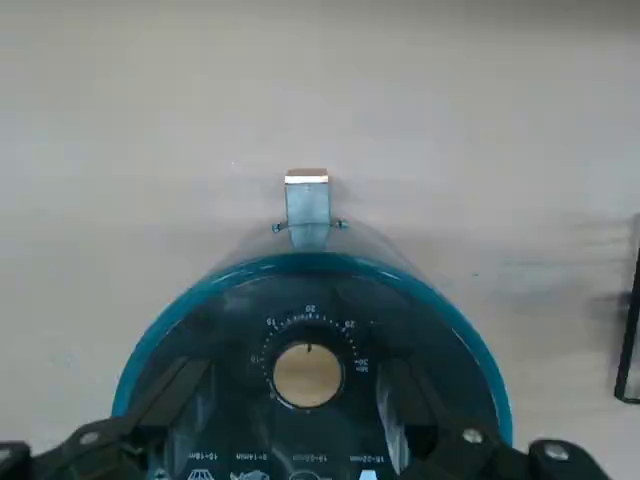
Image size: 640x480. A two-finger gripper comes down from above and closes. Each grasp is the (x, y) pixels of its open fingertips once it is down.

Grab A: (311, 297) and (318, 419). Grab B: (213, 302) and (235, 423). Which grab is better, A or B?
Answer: A

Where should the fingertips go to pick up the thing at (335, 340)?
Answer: [[246, 354], [366, 365]]

